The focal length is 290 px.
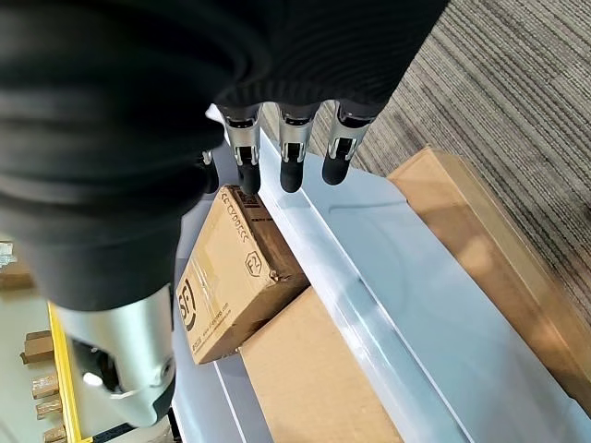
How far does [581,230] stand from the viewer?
42.9 cm

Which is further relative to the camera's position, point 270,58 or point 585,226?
point 585,226

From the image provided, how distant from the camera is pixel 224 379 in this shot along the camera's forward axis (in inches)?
17.93

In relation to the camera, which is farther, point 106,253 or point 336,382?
point 336,382

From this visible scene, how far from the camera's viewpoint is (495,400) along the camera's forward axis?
0.197 meters

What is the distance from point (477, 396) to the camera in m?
0.185

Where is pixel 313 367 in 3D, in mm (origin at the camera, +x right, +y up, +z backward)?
(32, -135, -295)

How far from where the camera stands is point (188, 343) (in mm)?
444

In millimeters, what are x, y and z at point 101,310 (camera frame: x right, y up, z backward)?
(-38, -16, -61)

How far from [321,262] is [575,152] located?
514mm

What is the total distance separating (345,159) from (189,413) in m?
0.438

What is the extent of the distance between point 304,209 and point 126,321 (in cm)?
13.9

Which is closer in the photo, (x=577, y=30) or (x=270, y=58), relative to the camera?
(x=270, y=58)

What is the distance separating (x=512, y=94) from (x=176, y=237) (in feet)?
2.038

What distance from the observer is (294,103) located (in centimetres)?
8.1

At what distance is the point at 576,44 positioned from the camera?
41.8 cm

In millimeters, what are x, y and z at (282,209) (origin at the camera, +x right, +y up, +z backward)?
(0, 16, -184)

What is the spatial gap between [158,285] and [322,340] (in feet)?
0.800

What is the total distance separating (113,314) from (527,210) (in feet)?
1.959

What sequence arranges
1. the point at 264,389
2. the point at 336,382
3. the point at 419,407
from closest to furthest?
1. the point at 419,407
2. the point at 336,382
3. the point at 264,389

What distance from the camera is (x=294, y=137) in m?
0.140

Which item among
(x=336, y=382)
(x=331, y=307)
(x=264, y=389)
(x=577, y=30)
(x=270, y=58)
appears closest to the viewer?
(x=270, y=58)

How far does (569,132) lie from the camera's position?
43.1cm
